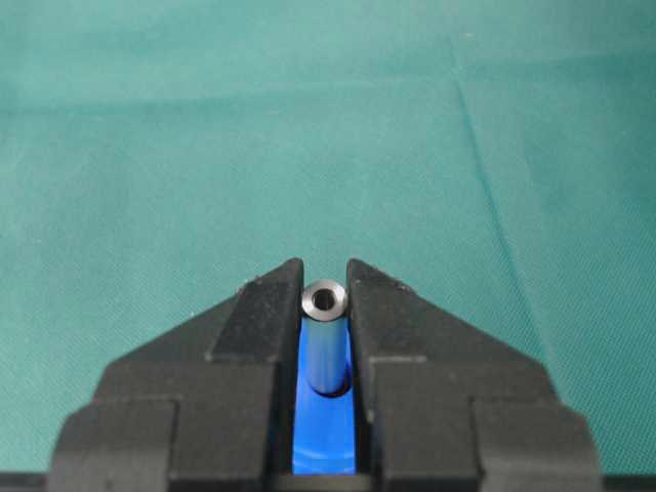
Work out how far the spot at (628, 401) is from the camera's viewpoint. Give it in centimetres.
24
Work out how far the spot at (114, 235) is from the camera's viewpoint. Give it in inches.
11
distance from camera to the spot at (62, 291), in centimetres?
27
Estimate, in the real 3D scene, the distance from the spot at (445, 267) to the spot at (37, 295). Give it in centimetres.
16
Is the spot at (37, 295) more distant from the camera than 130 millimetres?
Yes.
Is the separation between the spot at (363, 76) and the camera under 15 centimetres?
No.
